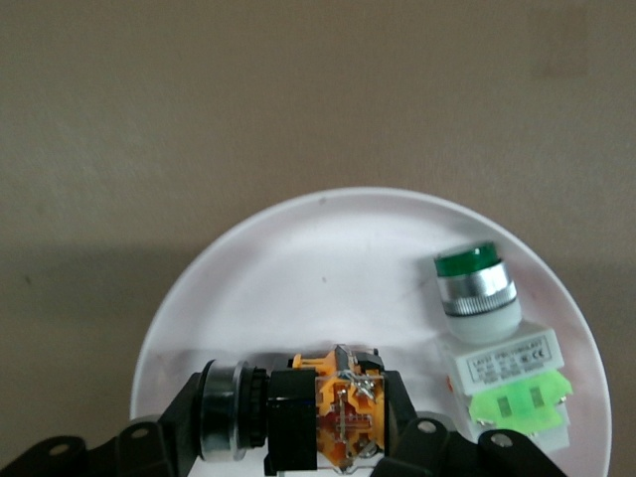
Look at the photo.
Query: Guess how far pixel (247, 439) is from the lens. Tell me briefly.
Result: Maybe 132 millimeters.
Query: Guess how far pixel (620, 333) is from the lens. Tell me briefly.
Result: Maybe 163 millimeters.
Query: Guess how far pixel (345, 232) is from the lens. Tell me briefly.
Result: Maybe 161 millimeters.
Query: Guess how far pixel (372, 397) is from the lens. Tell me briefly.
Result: Maybe 132 millimeters.
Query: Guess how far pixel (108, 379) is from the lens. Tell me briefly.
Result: Maybe 170 millimeters.
